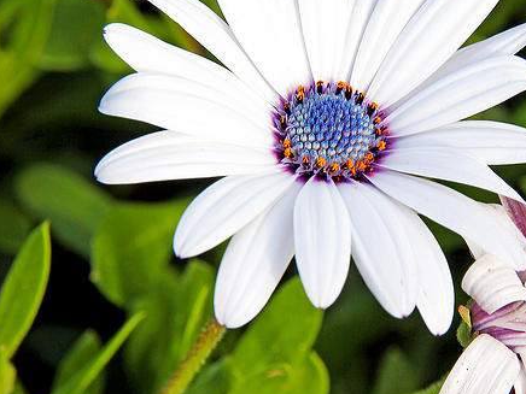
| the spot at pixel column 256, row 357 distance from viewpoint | 258 mm |
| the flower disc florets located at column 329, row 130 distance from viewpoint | 228 mm |
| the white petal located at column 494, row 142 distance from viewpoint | 216 mm |
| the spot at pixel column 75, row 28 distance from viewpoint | 309 mm |
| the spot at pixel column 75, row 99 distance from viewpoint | 329 mm |
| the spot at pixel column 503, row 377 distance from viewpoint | 207 mm |
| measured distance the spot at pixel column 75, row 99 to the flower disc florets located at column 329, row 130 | 112 mm |
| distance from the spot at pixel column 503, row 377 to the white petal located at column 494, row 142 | 30 mm |
